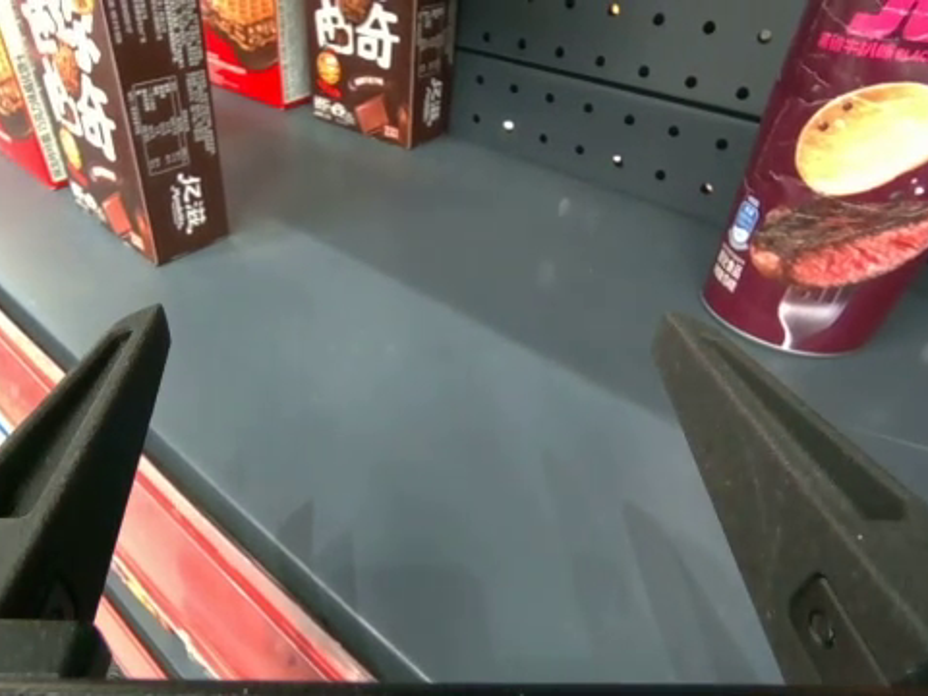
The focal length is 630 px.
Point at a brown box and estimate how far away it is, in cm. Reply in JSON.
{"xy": [379, 39], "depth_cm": 41.8}
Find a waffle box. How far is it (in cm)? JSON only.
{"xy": [271, 57], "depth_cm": 47.5}
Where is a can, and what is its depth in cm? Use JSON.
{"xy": [869, 171], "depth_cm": 23.2}
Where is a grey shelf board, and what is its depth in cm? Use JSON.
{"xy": [418, 434], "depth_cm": 25.2}
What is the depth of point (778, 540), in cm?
8.6
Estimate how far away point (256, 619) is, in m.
0.206
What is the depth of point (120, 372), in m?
0.100
